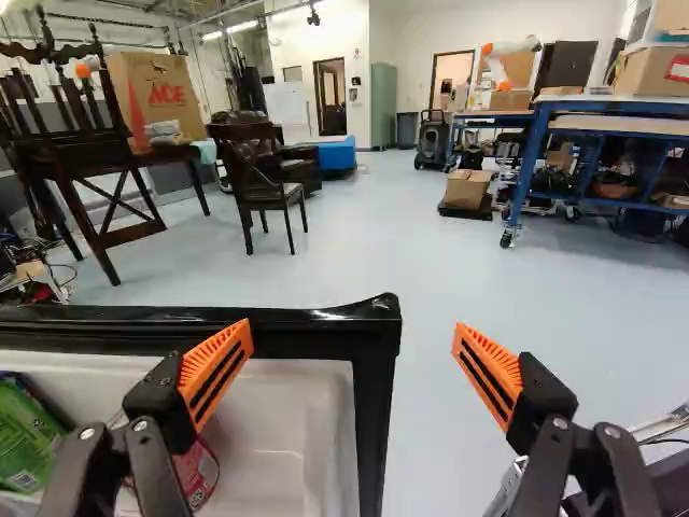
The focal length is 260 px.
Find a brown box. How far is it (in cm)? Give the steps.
Location: (467, 185)
Endpoints: (447, 184), (485, 191)
Apparent size = √((485 - 447)² + (191 - 184)²) = 39 px
Physical size ≈ 37.9 cm
Depth = focal length · physical size / apparent size = 260 · 37.9 / 39 = 252.7 cm
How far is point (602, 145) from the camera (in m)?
1.62
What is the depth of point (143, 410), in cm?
9.9
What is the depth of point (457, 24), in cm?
556.1
